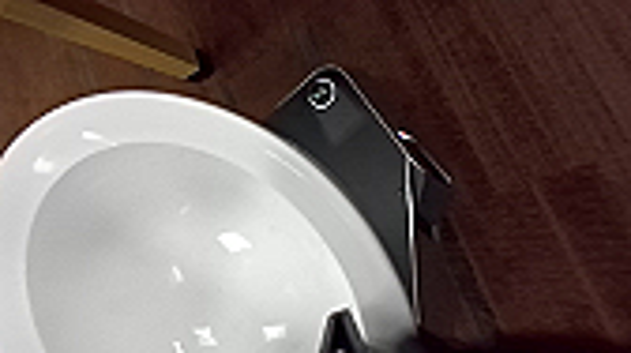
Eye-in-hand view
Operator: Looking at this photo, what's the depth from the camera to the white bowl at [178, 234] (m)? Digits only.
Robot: 0.173
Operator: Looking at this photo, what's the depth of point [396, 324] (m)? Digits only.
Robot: 0.150
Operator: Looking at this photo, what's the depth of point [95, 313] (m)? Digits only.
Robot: 0.168
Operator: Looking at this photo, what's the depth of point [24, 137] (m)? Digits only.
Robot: 0.159
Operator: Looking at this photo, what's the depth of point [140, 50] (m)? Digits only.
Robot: 0.868
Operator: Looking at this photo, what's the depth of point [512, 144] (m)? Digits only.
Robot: 0.728
